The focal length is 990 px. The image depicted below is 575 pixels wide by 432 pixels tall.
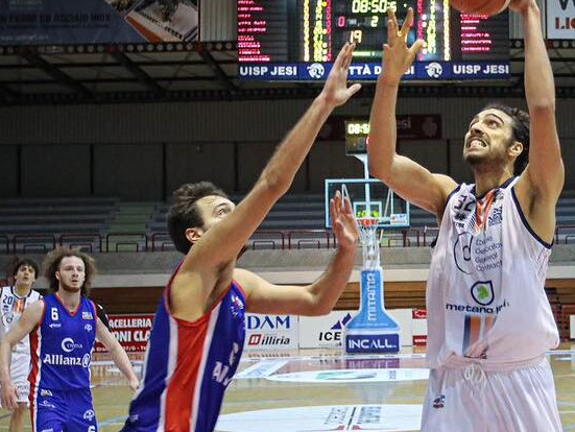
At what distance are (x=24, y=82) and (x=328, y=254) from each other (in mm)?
11405

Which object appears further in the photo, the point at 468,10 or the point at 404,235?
the point at 404,235

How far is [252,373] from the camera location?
18.2 m

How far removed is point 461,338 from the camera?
3.54m

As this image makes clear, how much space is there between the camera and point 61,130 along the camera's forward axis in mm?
34310

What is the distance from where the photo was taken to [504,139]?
3.71 meters

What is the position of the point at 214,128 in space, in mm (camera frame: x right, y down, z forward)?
(-2402, -2932, 33785)

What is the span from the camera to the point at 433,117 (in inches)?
1294

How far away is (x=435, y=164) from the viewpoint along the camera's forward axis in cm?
3269

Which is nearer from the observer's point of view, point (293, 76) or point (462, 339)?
point (462, 339)

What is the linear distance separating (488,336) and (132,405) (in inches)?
48.6

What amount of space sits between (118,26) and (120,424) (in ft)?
31.7

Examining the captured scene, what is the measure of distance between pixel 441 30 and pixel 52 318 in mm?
11460

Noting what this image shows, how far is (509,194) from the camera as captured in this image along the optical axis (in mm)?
3593

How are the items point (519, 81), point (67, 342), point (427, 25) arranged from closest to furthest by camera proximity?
point (67, 342)
point (427, 25)
point (519, 81)

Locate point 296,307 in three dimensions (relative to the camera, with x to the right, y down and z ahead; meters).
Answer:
(0.04, 0.33, 3.65)

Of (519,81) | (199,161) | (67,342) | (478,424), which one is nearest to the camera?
(478,424)

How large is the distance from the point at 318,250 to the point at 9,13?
11.1m

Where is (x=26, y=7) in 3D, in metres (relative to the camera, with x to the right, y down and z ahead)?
(-4.98, -4.02, 19.82)

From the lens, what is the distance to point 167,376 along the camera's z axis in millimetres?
3244

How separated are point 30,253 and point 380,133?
2863 centimetres

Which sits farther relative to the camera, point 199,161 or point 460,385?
point 199,161

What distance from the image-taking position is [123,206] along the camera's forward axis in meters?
33.6
